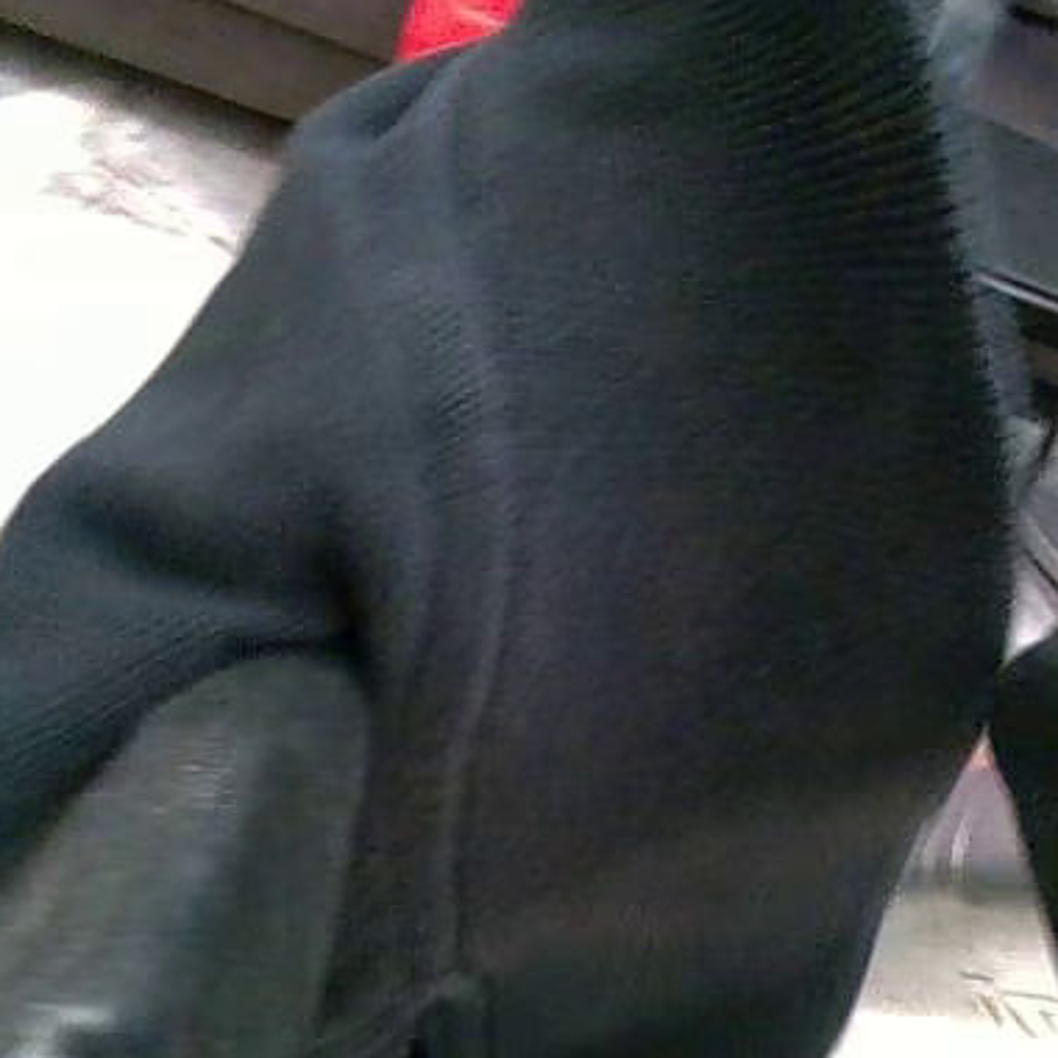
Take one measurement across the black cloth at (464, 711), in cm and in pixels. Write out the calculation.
Real size ≈ 9.7 cm
Edges: (81, 447), (855, 981)
Size in the image = √((855 − 81)² + (981 − 447)²) = 940 px
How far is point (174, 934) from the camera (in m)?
0.061
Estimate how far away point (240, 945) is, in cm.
6.6
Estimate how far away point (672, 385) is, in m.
0.094
